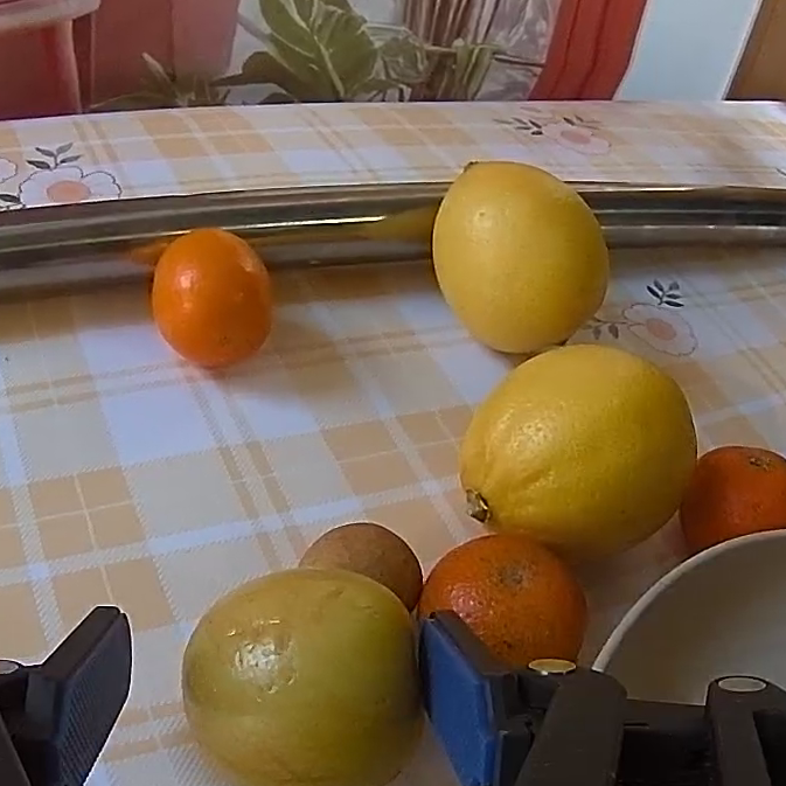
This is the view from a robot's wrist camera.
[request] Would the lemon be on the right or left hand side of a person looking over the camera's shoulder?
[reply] Right
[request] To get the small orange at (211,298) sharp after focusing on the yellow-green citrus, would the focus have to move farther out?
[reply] Yes
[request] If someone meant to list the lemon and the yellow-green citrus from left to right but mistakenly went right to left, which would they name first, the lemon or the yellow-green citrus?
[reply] The lemon
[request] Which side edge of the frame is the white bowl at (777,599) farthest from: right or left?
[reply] Left
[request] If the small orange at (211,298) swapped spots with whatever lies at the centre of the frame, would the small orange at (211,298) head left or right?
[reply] Right
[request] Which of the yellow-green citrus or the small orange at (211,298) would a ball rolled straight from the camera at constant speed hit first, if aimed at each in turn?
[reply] The yellow-green citrus
